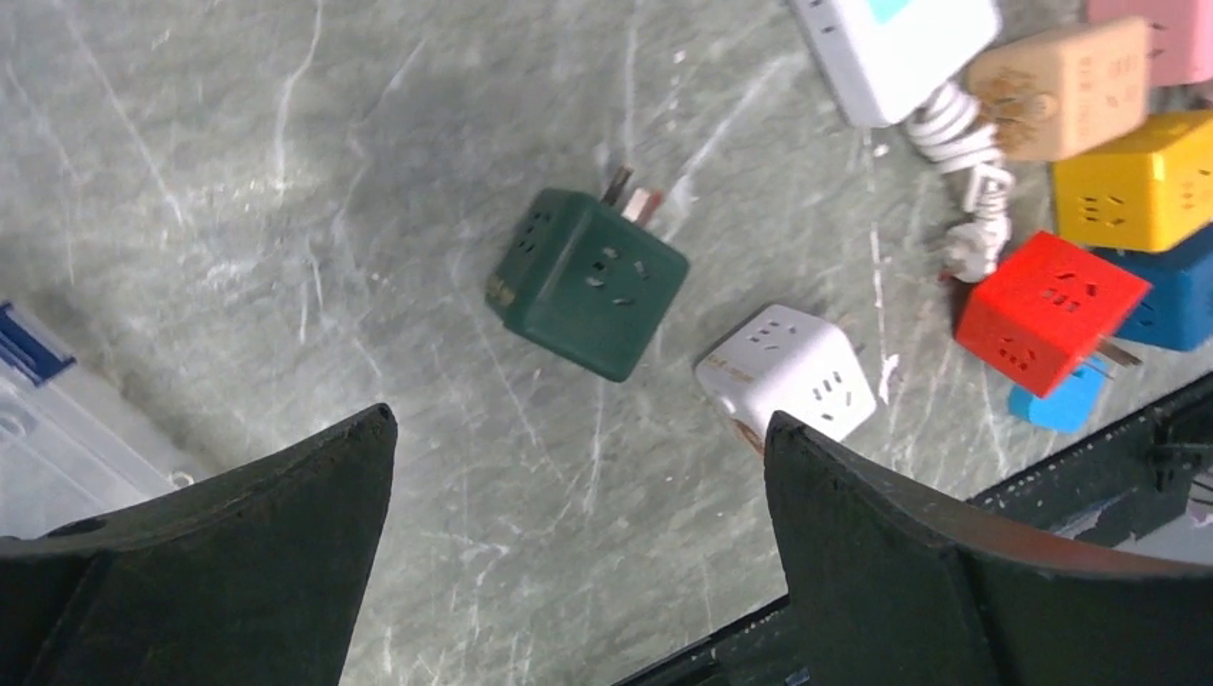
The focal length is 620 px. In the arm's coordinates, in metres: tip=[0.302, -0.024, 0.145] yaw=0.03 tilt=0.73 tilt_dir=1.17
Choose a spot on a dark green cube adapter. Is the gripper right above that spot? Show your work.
Dark green cube adapter: at (587, 279)
Going straight down, the gripper lands at: (482, 317)
Error right in the picture ≈ 0.029 m
Error up in the picture ≈ 0.023 m
Picture right, in the arm's axes = (cos(yaw), sin(yaw)) = (cos(0.03), sin(0.03)) = (1.000, 0.030)
Picture up, in the arm's axes = (-sin(yaw), cos(yaw)) = (-0.030, 1.000)
Move = error right * picture right + error up * picture up = 0.029 * (1.000, 0.030) + 0.023 * (-0.030, 1.000) = (0.028, 0.024) m
Goal = tip + move = (0.302, -0.024) + (0.028, 0.024) = (0.330, 0.000) m
Length of the move = sqrt(0.028^2 + 0.024^2) = 0.037 m
Lined up (within 0.02 m)? 0.037 >= 0.02, so no
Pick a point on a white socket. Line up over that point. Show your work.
White socket: at (786, 368)
Going straight down, the gripper lands at: (482, 317)
Error right in the picture ≈ 0.125 m
Error up in the picture ≈ -0.021 m
Picture right, in the arm's axes = (cos(yaw), sin(yaw)) = (cos(0.03), sin(0.03)) = (1.000, 0.030)
Picture up, in the arm's axes = (-sin(yaw), cos(yaw)) = (-0.030, 1.000)
Move = error right * picture right + error up * picture up = 0.125 * (1.000, 0.030) + (-0.021) * (-0.030, 1.000) = (0.126, -0.017) m
Goal = tip + move = (0.302, -0.024) + (0.126, -0.017) = (0.428, -0.041) m
Length of the move = sqrt(0.126^2 + (-0.017)^2) = 0.127 m
Lined up to begin with (within 0.02 m)? 0.127 >= 0.02, so no
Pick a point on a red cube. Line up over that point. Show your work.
Red cube: at (1059, 296)
Going straight down, the gripper lands at: (482, 317)
Error right in the picture ≈ 0.293 m
Error up in the picture ≈ 0.006 m
Picture right, in the arm's axes = (cos(yaw), sin(yaw)) = (cos(0.03), sin(0.03)) = (1.000, 0.030)
Picture up, in the arm's axes = (-sin(yaw), cos(yaw)) = (-0.030, 1.000)
Move = error right * picture right + error up * picture up = 0.293 * (1.000, 0.030) + 0.006 * (-0.030, 1.000) = (0.293, 0.015) m
Goal = tip + move = (0.302, -0.024) + (0.293, 0.015) = (0.595, -0.009) m
Length of the move = sqrt(0.293^2 + 0.015^2) = 0.293 m
Lined up to begin with (within 0.02 m)? 0.293 >= 0.02, so no
